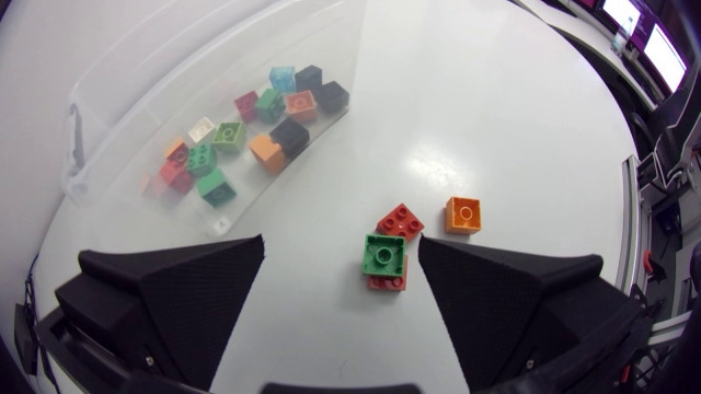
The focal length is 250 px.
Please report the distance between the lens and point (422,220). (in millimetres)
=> 237 millimetres
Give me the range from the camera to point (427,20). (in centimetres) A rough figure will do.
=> 42 centimetres
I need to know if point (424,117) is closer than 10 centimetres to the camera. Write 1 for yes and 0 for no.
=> 0
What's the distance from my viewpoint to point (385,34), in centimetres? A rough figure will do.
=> 39 centimetres
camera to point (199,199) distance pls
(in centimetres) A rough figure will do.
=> 18 centimetres
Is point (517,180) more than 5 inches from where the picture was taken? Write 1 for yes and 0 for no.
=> 1
